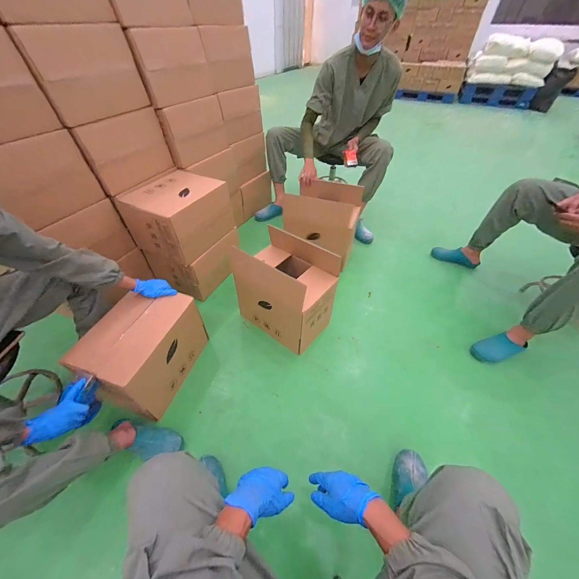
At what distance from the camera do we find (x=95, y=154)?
3.249 ft

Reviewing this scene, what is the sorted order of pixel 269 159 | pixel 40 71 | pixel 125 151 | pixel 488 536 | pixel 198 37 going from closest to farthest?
pixel 488 536
pixel 40 71
pixel 125 151
pixel 198 37
pixel 269 159

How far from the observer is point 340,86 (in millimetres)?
1409

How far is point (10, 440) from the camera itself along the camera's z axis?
0.572 metres

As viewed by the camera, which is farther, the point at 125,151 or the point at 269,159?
the point at 269,159

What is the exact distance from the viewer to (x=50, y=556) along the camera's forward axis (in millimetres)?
779

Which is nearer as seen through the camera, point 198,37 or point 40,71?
point 40,71

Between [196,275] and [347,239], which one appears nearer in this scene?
[196,275]

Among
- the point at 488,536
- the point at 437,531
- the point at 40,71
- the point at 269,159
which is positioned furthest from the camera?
the point at 269,159

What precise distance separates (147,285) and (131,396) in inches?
14.68

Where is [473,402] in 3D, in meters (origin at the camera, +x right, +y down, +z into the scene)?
(0.797, 0.490, 1.113)

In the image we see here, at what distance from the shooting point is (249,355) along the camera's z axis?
1.103m

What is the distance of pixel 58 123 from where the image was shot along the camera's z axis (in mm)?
874

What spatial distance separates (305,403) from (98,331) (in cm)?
77.2

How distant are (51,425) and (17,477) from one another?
4.90 inches

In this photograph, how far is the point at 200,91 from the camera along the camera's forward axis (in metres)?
1.263

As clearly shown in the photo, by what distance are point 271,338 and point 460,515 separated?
2.762 feet

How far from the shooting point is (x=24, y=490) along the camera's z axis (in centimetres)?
51.5

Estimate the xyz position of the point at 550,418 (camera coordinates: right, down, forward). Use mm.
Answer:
(1336, 661, 1321)

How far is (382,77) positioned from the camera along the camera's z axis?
1395 millimetres

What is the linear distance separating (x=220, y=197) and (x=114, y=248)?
0.614m

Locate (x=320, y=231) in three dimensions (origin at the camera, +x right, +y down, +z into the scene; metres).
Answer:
(0.182, -0.345, 1.515)

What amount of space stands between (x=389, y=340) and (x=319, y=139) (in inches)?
52.45
